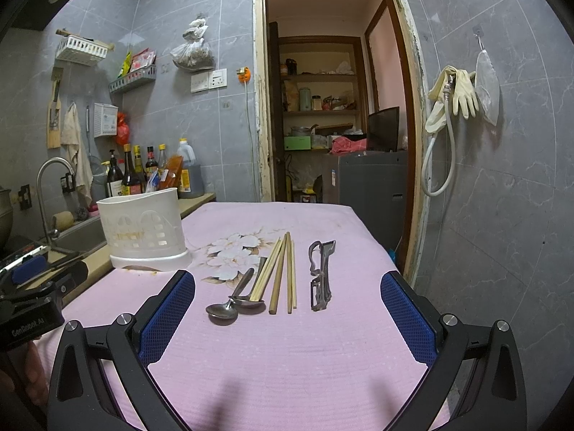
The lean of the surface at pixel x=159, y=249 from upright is 4 degrees.
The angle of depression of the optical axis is 18 degrees.
